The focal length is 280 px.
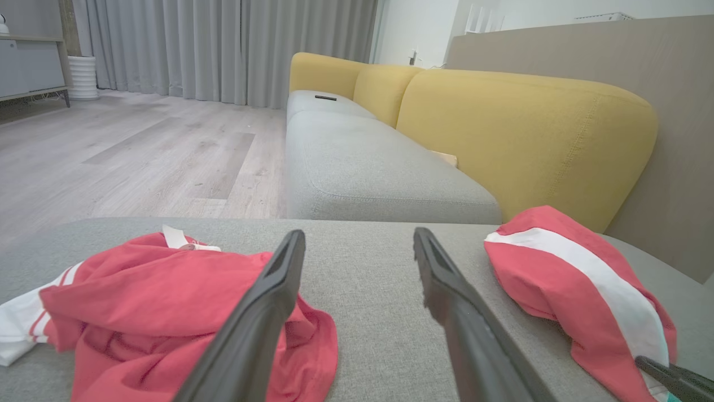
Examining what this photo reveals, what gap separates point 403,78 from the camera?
5.364 feet

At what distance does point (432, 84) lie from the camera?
1316 millimetres

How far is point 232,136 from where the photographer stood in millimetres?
2086

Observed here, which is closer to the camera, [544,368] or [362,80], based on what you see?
[544,368]

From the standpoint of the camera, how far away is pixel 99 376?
0.143 metres

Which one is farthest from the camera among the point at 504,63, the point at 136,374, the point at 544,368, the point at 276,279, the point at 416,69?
the point at 416,69

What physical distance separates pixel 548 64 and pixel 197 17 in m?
3.341

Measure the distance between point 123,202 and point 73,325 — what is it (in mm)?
1139

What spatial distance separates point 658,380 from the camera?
215mm

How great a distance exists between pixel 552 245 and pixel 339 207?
16.61 inches

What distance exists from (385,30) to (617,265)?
3.196 m

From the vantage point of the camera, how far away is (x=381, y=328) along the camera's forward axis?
9.60 inches

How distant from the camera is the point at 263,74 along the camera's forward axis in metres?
3.298

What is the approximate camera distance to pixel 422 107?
1.375 metres

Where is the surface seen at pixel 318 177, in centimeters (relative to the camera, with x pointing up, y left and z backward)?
(5.8, 9.4, -67.9)

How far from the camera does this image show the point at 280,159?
1.767 m

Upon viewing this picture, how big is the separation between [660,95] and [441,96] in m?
0.697

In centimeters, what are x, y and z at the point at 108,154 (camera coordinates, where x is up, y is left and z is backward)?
(24.8, 130.6, -141.6)

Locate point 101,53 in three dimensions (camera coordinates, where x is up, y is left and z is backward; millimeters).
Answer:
(1559, 2704, -2839)

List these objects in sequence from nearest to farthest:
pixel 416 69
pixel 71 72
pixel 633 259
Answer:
pixel 633 259, pixel 416 69, pixel 71 72

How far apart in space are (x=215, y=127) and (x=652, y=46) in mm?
2483

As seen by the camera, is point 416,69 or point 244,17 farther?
point 244,17

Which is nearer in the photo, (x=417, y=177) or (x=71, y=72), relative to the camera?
(x=417, y=177)
